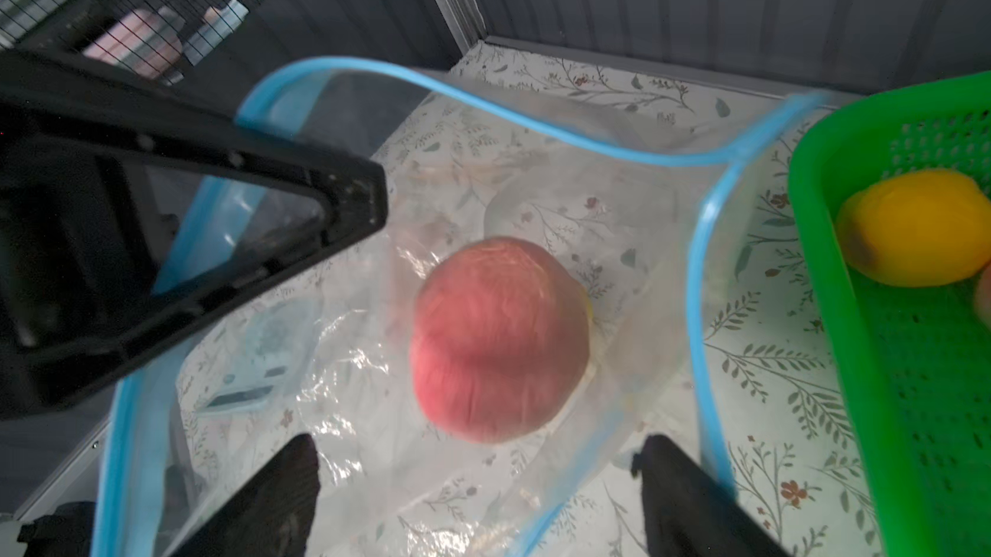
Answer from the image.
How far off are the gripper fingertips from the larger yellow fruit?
My estimate: 0.300 m.
